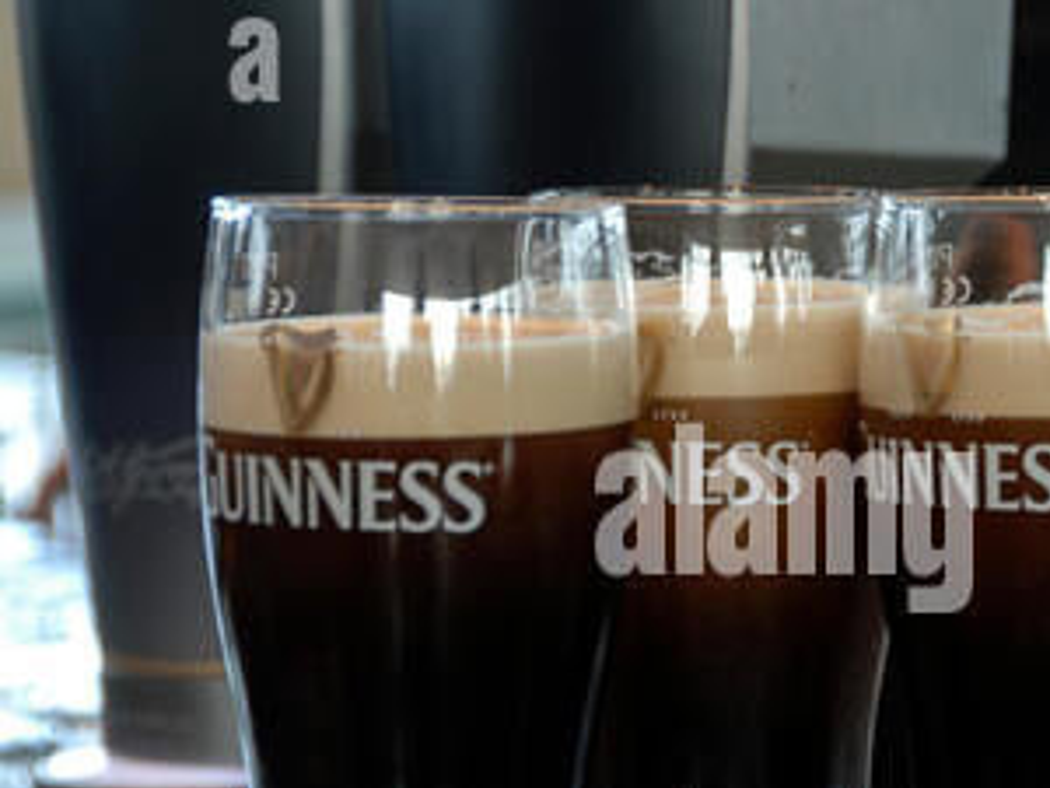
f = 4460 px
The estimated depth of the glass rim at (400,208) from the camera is 0.857m.
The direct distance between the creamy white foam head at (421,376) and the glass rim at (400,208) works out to 0.034m.
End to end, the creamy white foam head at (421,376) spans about 0.082m.
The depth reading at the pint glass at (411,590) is 0.853m.
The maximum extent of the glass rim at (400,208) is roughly 0.078m.
